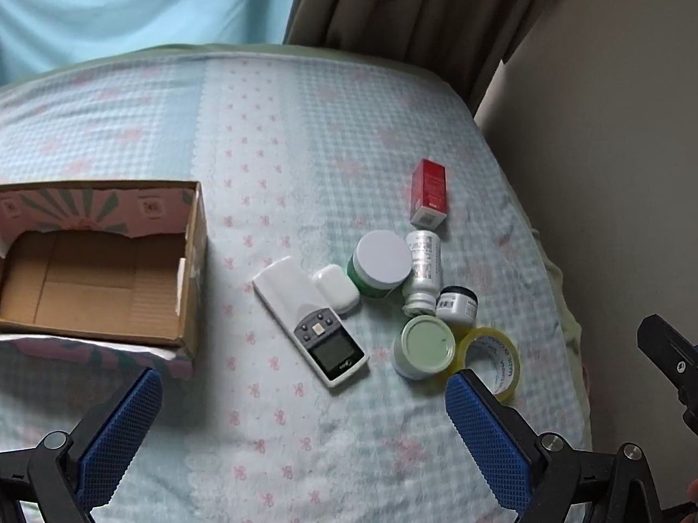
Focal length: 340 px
1. Seen from the wrist camera, is moving the white-lidded green jar at (381, 264) toward the yellow tape roll a move to the right or to the left?
right
2. If you start at the red carton at (429, 193) and move toward the small dark-lidded jar at (456, 304) in the picture, do you go down or up?
down
3. which way does the red carton at (429, 193) need to move to get to the white remote? left or right?
left
4. Relative to where the yellow tape roll is in the frame, is the red carton at (429, 193) up or down?
up
